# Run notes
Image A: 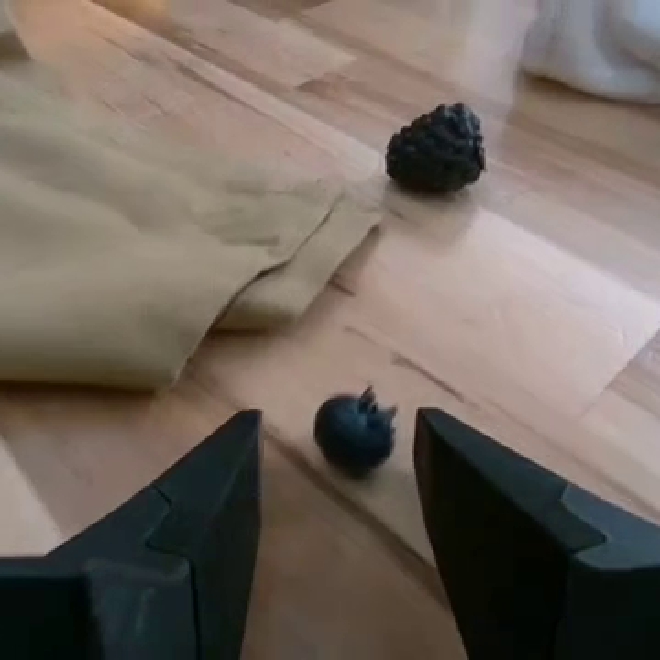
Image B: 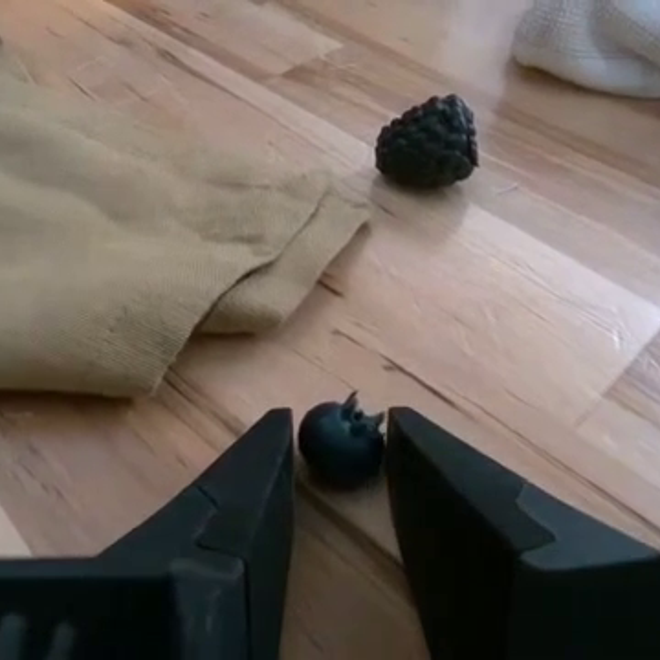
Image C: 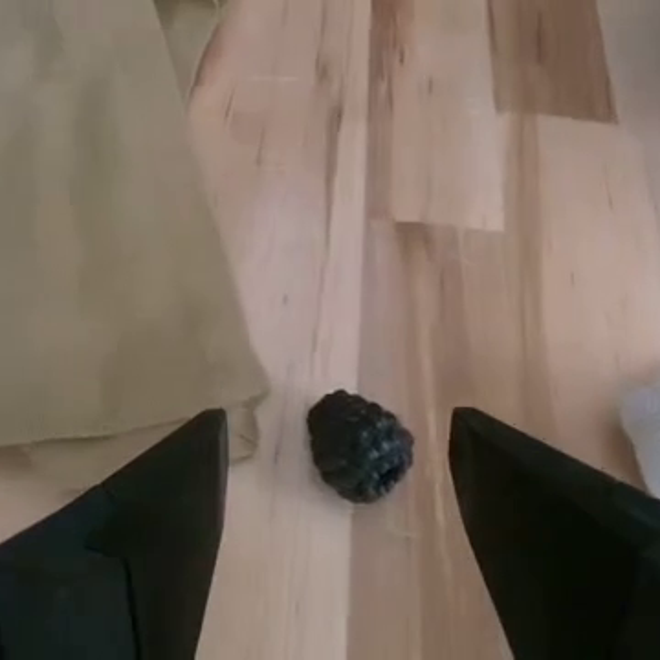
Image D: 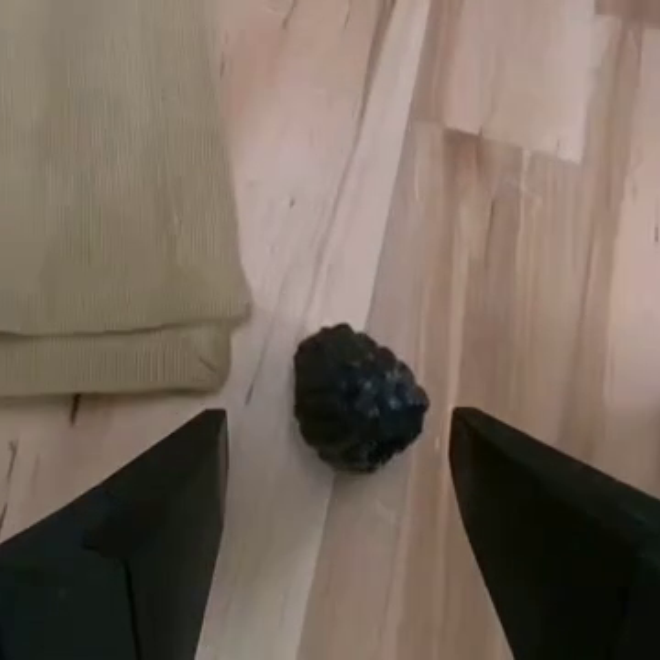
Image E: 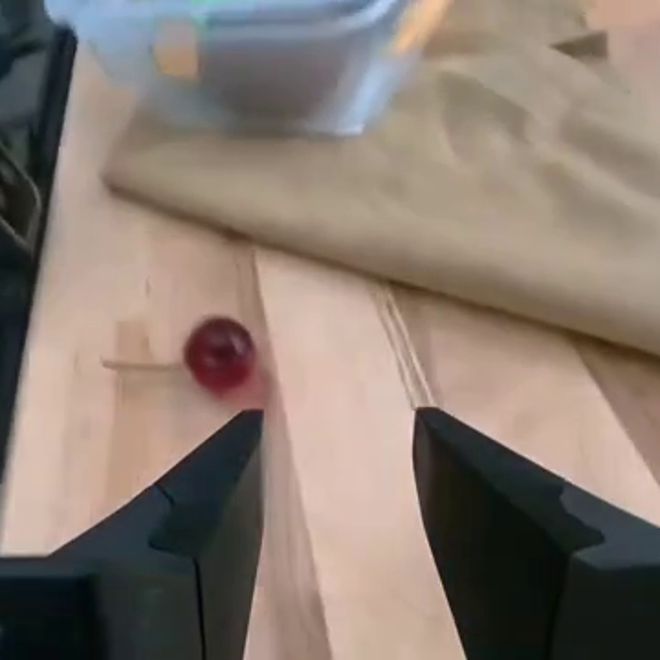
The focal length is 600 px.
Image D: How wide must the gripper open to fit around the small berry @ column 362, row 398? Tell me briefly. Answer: Close to 0.027 metres.
